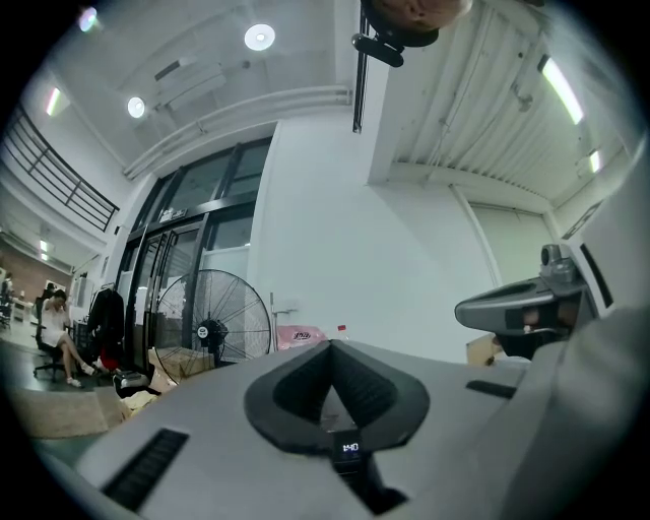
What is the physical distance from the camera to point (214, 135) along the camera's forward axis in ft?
7.516

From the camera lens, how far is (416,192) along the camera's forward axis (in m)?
1.448

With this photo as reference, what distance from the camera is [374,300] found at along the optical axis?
41.92 inches

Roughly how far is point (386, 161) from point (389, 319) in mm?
1359

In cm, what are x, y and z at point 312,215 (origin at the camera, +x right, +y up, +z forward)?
(-13.0, 41.0, 133.7)

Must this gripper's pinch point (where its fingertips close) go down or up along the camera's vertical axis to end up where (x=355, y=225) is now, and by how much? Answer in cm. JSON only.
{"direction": "up", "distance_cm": 36.0}

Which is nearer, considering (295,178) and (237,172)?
(295,178)

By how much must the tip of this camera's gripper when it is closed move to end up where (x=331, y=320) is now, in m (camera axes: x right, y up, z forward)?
(0.026, -0.359, 0.914)

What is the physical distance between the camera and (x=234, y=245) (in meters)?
1.727

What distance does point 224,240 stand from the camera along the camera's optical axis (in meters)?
1.765

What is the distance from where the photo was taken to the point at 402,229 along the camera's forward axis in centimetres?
127.6

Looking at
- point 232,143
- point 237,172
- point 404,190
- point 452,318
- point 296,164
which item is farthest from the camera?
point 232,143

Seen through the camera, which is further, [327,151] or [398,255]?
[327,151]

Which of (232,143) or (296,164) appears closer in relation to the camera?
(296,164)

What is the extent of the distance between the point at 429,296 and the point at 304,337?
3.350 ft

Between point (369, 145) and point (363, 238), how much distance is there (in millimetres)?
864

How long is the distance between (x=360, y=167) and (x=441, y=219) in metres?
1.051

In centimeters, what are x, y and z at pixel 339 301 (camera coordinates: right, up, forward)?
(9.3, -28.6, 107.0)

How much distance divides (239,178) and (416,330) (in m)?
3.102

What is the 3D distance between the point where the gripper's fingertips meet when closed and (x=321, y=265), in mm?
1059

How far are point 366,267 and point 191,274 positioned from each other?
1.941 metres

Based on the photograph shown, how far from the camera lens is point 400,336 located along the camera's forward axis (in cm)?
96.4

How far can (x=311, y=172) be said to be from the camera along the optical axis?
1.557 m

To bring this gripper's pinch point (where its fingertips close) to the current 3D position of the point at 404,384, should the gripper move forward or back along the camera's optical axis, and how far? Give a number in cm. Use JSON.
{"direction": "back", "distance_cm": 6.2}

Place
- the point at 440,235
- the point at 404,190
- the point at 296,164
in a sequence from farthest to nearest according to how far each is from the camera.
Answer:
the point at 296,164, the point at 404,190, the point at 440,235

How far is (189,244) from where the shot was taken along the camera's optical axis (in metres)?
1.693

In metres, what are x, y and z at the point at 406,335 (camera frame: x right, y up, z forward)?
(0.575, -0.536, 0.965)
